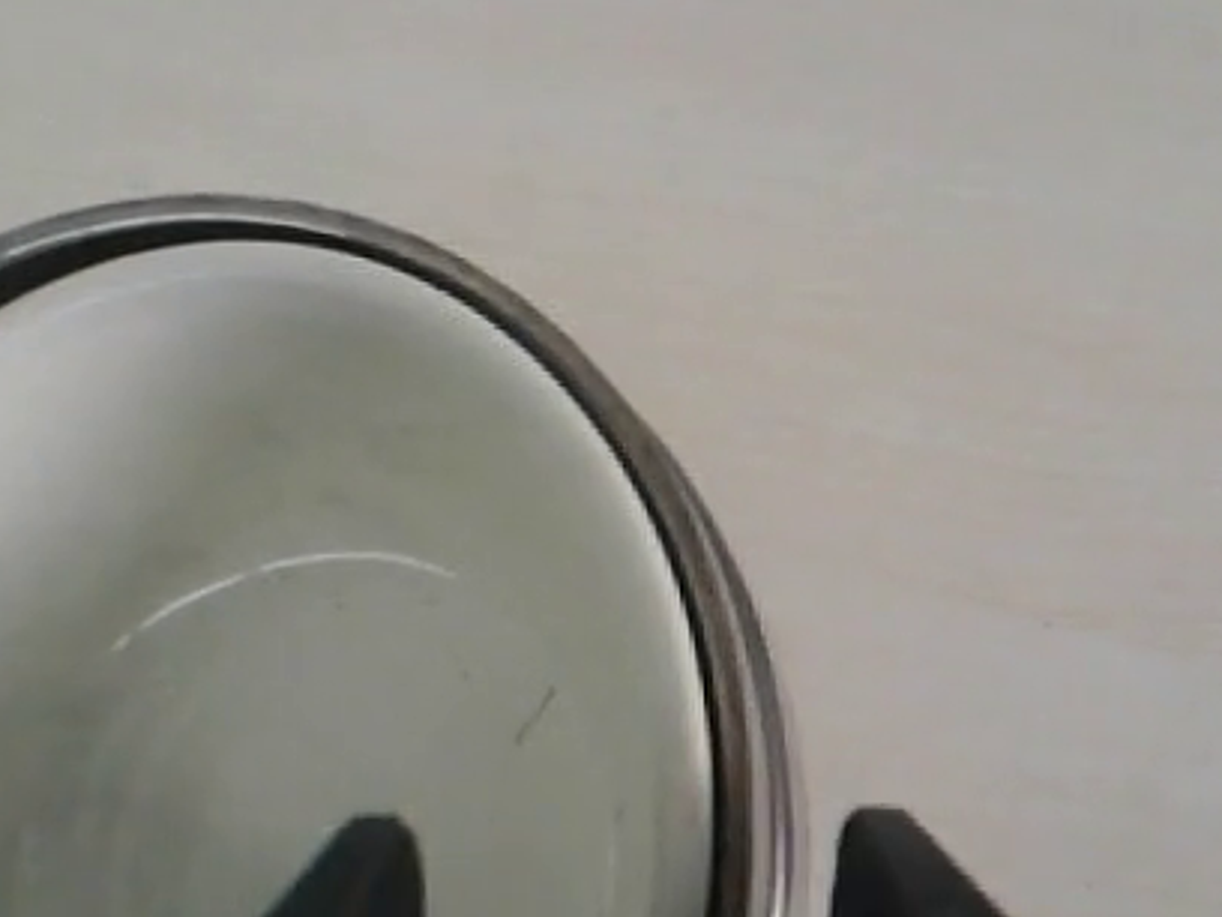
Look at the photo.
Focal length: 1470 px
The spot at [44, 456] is 6.9 centimetres above the table.
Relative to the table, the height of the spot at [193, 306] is 7.9 centimetres.
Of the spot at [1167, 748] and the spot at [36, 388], the spot at [1167, 748] is lower.
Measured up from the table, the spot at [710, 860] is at 8.1 centimetres.
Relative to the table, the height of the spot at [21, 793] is 4.5 centimetres.
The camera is 21.6 centimetres above the table.
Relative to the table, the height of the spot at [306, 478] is 5.5 centimetres.
